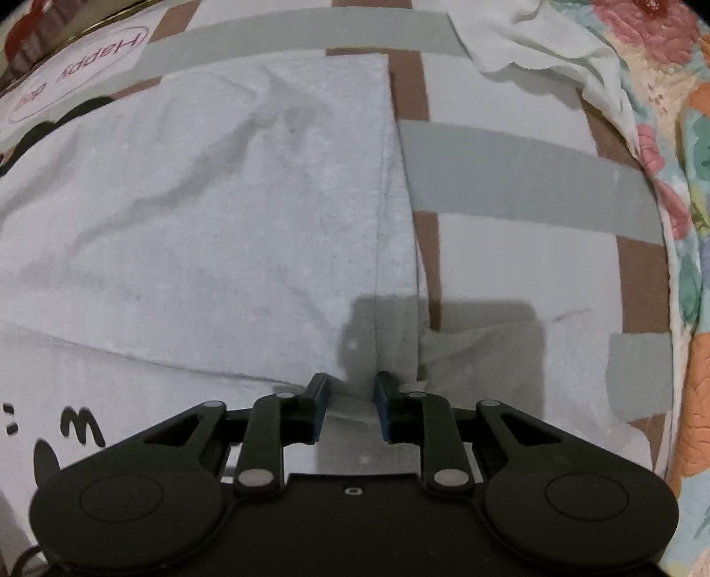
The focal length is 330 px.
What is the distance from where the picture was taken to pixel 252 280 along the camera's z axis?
0.173 m

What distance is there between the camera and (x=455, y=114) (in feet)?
0.595

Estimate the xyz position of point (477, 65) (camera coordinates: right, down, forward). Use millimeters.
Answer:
(91, -177, 182)

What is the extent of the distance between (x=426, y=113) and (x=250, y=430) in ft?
0.657

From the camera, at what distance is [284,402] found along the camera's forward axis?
0.098 metres

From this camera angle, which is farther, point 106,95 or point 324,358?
point 106,95

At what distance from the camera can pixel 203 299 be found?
0.575ft

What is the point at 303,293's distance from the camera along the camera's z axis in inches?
6.69

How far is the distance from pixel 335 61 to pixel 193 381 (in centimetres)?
22.4

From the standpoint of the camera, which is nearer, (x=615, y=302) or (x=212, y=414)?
(x=212, y=414)

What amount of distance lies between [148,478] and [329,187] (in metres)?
0.160

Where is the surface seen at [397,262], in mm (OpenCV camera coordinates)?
(23, -24, 169)

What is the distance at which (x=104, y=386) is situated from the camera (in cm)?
17.6

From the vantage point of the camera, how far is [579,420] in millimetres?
167

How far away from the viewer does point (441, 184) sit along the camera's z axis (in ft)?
0.586

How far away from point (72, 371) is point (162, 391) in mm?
92

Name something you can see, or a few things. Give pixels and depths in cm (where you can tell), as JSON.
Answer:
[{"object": "garment", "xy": [222, 199], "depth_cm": 17.8}, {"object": "floral quilt", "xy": [692, 266]}, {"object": "crumpled white cloth", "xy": [546, 49]}]
